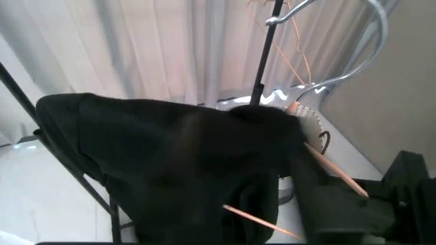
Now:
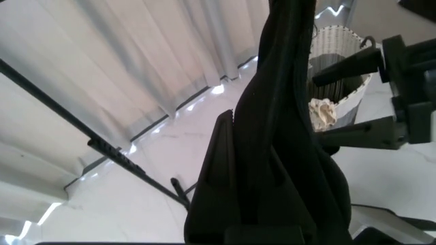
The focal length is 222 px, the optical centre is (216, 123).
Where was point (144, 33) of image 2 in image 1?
[143, 37]
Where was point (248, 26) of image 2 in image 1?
[240, 71]
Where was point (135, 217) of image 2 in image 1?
[55, 209]
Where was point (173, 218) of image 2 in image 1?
[93, 224]
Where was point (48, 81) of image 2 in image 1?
[24, 41]
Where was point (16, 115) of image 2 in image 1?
out of view
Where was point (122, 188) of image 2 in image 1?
[56, 173]
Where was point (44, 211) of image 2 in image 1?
out of view
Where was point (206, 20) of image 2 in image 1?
[205, 51]
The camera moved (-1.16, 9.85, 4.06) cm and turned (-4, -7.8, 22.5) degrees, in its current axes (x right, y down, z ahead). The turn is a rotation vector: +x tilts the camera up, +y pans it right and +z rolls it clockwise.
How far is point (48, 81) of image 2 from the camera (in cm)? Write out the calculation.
Match in image 1: (24, 41)
Lens distortion: small
Corrected for the turn = (24, 41) rotated by (4, 7.8, -22.5) degrees = (51, 101)
Shift in y = 101 − 81 = 20 px
Pixels from centre = 101 − 123 = -22 px
Depth = (focal length × move down − pixels from centre × move ahead) ÷ shift = (222 × 9.85 − (-22) × 4.06) ÷ 20 = (2186.7 − (-89.32)) ÷ 20 = 2276.02 ÷ 20 = 113.8 cm
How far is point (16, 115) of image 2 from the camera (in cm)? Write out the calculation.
Match in image 1: out of view, so can't triangulate
Estimated depth ≈ 112.1 cm
